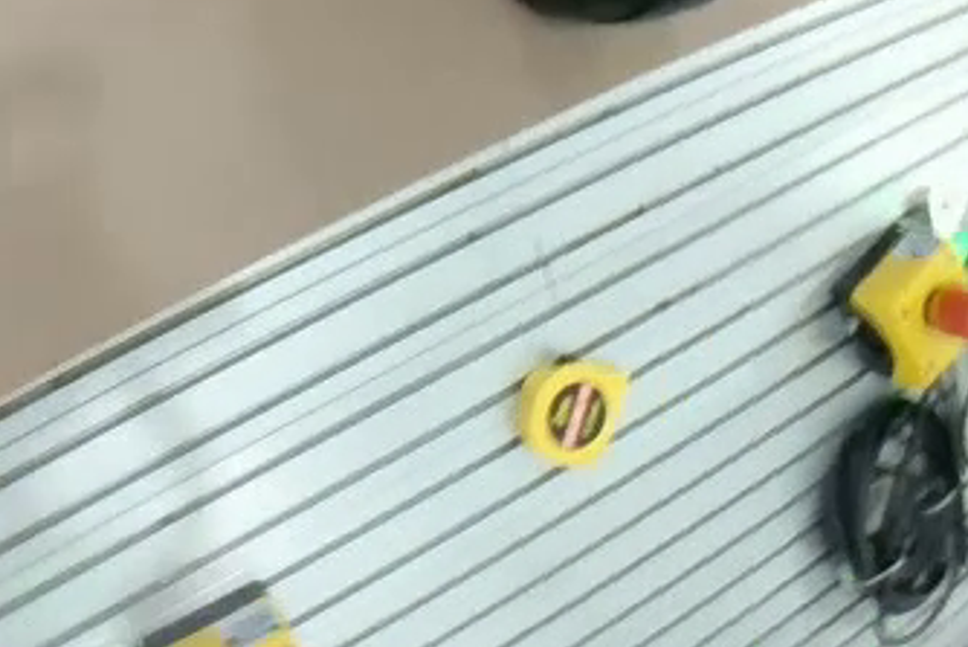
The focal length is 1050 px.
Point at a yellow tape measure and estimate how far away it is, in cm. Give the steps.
Position in the image: (566, 401)
Edges: (560, 461), (580, 361)
Span in pixels = √((580 − 560)² + (461 − 361)²) = 102 px
Actual span ≈ 5.7 cm
Distance = focal length × actual span / span in pixels = 1050 × 5.7 / 102 = 58.7 cm
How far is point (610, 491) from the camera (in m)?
0.64
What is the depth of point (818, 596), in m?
0.75
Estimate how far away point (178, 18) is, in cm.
33.2
